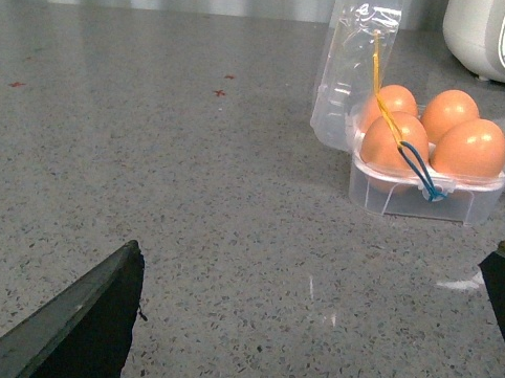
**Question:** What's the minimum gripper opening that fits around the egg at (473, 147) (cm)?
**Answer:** That'd be about 3.8 cm.

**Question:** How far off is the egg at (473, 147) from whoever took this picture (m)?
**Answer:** The egg at (473, 147) sits about 0.249 m away.

